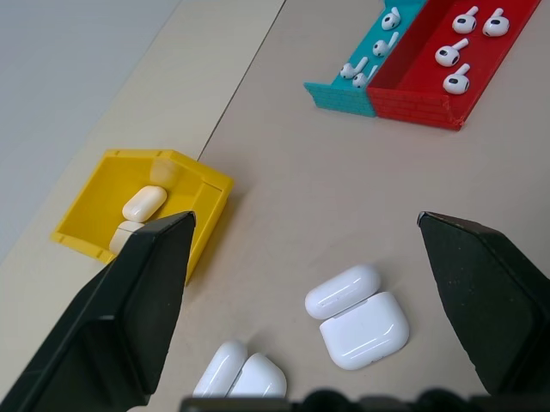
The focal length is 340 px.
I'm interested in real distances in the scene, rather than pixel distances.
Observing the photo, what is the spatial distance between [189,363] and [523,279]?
0.819ft

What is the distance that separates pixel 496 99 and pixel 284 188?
168 mm

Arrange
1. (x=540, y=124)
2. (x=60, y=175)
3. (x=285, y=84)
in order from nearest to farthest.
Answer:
(x=540, y=124)
(x=285, y=84)
(x=60, y=175)

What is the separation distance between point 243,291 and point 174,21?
68.5 cm

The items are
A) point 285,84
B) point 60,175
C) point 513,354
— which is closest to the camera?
point 513,354

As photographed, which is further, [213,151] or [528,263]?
[213,151]

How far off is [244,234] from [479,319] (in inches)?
9.14

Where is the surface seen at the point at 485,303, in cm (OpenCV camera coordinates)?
(4.6, 2.1, 7.2)

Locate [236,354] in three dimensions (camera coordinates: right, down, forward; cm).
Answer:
(-2.5, 9.8, 22.5)

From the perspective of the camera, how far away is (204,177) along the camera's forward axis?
0.976 feet

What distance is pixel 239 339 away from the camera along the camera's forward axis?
24.6 centimetres

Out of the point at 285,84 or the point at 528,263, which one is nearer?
the point at 528,263

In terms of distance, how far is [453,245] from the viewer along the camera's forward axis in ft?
0.278

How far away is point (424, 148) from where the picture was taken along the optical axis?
238 millimetres

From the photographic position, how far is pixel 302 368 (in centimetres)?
20.9

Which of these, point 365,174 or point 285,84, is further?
point 285,84

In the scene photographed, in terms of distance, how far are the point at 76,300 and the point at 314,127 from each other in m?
0.277

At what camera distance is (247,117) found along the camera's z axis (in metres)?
0.386

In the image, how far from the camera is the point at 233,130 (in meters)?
0.386

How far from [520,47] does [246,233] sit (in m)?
0.250

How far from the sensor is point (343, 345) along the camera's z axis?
0.605 ft

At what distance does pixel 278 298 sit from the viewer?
0.245 metres

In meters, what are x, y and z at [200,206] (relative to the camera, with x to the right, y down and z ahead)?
(-0.065, -0.001, 0.298)
